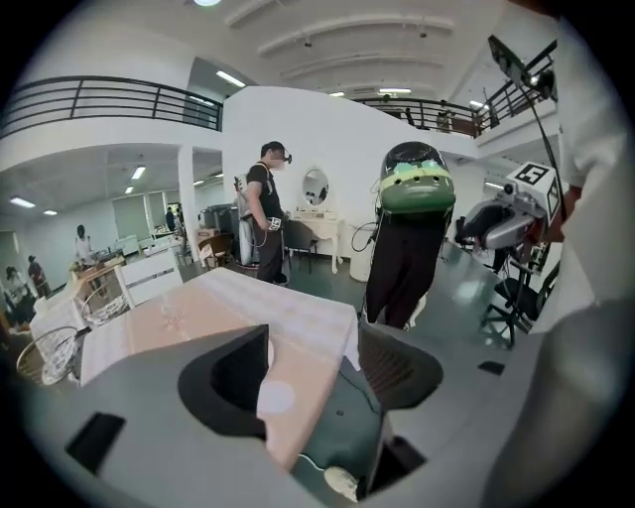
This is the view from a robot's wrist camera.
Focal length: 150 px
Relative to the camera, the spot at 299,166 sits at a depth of 233.4 cm.
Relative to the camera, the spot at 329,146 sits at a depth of 207.4 cm.
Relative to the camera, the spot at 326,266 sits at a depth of 245.3 cm.
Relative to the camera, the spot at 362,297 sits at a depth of 167.5 cm.
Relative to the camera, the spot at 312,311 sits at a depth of 41.1 cm.
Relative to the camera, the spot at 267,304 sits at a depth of 44.0 cm.
